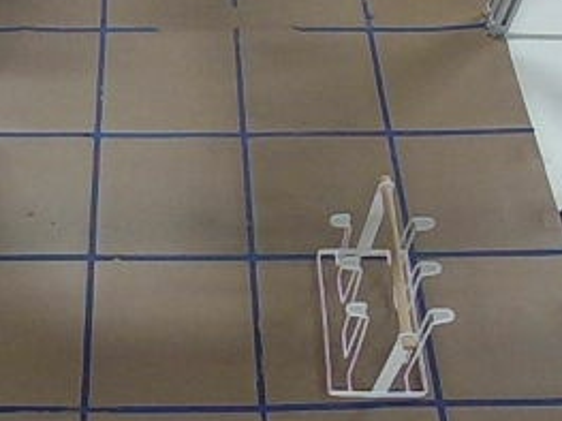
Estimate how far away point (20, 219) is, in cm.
121.9
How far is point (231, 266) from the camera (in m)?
1.171
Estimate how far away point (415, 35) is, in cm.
140.1
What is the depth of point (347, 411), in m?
1.056
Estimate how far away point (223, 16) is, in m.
1.438
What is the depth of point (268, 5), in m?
1.447
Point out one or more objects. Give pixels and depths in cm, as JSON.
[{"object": "white wire cup rack", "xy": [377, 328], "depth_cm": 111.3}]
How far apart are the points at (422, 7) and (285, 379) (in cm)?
80.0
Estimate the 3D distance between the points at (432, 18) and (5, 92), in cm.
77.8
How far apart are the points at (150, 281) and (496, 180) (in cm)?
57.4
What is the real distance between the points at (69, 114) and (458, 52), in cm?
69.1
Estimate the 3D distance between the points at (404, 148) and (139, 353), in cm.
55.8
